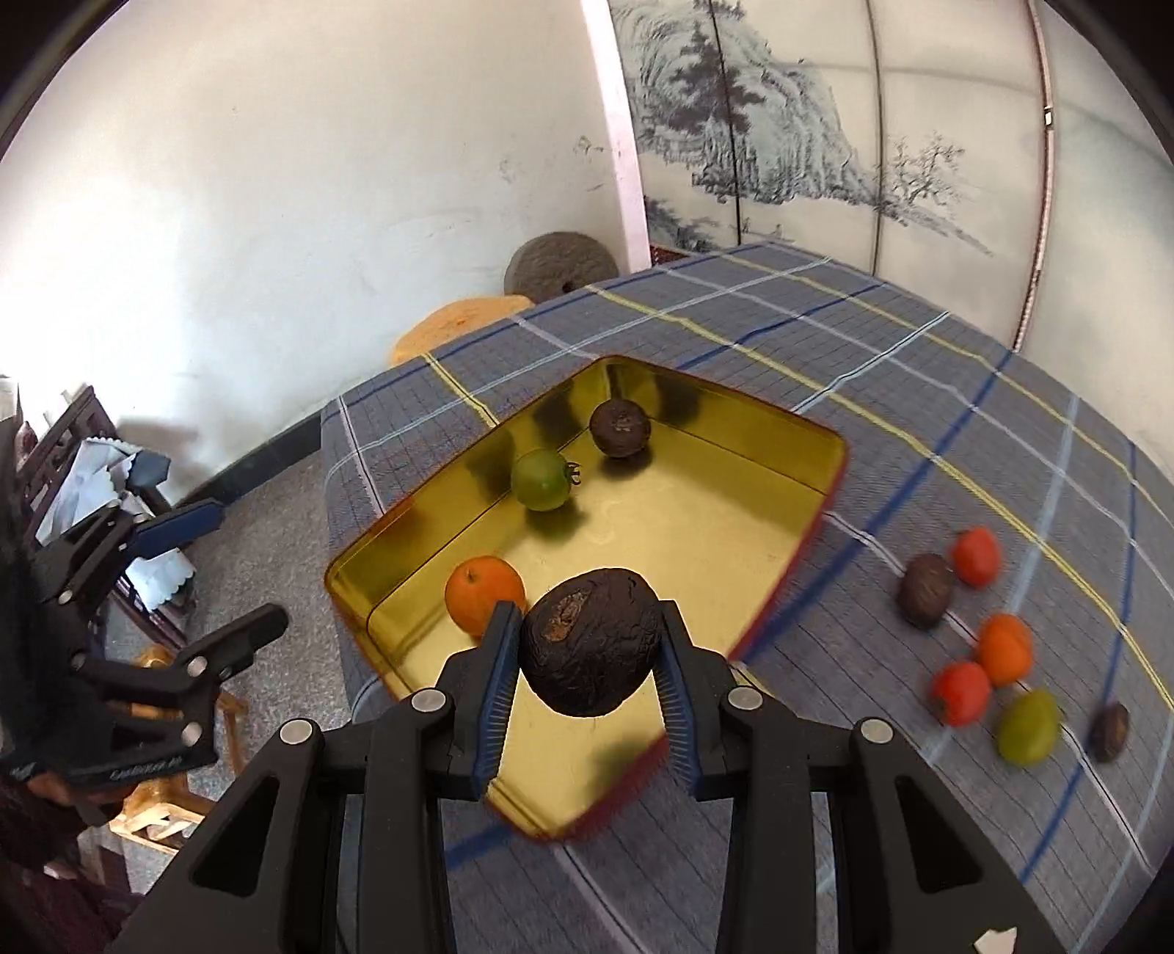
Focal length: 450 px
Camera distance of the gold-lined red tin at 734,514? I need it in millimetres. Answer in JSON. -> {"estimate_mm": 250}
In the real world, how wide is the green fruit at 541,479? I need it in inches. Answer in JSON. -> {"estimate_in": 1.6}
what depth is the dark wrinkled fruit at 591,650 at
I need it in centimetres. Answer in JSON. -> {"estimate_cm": 10.0}
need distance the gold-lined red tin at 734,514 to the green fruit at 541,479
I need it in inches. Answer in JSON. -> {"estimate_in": 4.4}
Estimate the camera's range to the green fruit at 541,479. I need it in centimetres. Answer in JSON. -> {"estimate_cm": 25.3}
